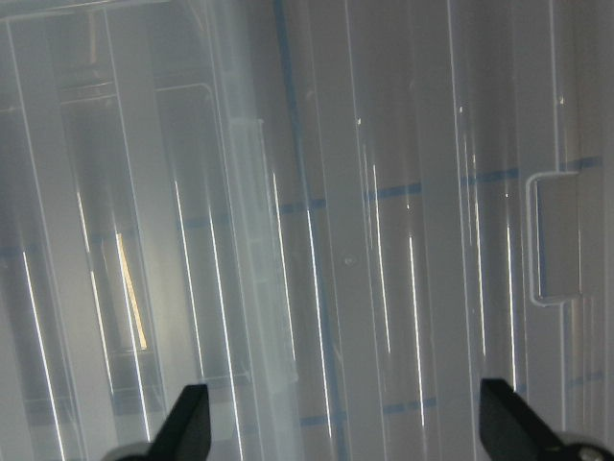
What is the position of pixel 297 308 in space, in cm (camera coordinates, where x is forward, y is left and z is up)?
(48.2, 1.2, -8.4)

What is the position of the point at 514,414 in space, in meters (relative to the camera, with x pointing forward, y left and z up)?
(0.121, -0.056, -0.050)

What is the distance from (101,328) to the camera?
1.570 feet

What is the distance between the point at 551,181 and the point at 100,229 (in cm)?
47.5

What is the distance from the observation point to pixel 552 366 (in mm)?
496

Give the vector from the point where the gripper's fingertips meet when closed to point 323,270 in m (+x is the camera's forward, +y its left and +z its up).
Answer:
(0.317, -0.004, 0.015)

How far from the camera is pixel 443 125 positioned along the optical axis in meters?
0.46

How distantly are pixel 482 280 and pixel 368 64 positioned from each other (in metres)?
0.26

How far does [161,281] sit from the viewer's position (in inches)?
18.64

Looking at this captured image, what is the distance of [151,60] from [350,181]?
234 mm

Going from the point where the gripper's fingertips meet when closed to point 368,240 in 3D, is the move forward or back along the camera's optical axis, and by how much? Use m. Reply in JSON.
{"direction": "forward", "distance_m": 0.314}

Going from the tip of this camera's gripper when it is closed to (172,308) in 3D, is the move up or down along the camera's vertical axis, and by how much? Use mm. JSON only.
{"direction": "down", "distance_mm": 26}

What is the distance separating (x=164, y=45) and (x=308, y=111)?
156 mm

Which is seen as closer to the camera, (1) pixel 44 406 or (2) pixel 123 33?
(2) pixel 123 33

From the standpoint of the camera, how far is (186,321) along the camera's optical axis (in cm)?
48.0

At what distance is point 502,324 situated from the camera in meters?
0.49

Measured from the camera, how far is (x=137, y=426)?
0.49 m

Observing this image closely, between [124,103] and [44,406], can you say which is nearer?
[124,103]

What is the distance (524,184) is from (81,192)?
18.16 inches

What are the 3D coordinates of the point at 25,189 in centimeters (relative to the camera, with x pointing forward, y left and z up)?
(45.8, 29.2, 4.2)

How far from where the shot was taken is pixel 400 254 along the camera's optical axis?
47.7 cm

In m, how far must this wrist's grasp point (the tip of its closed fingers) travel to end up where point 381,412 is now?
0.38

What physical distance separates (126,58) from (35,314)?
0.937 ft

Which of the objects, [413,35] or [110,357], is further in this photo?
[110,357]

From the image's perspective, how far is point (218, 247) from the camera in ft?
1.54
